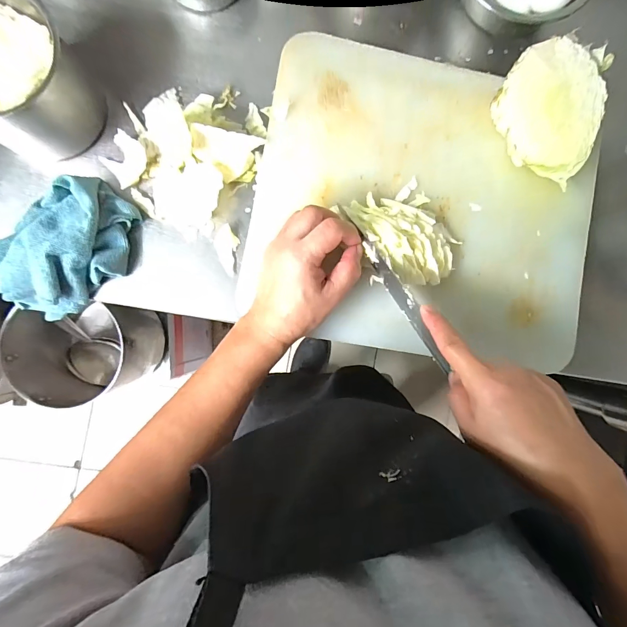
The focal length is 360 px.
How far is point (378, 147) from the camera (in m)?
0.40
